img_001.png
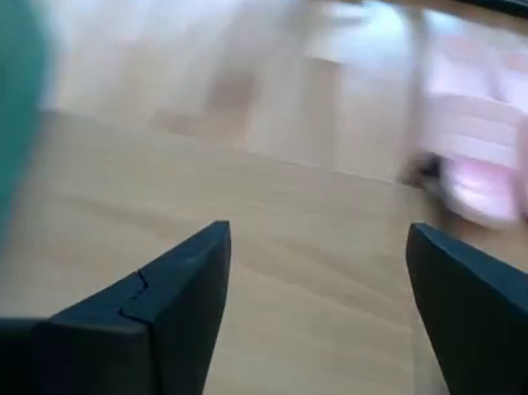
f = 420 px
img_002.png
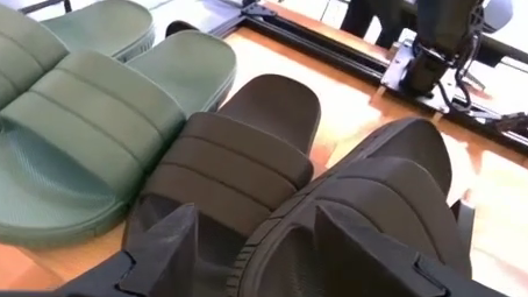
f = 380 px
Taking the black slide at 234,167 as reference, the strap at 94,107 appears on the left side in the photo.
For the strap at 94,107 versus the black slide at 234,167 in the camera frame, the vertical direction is up.
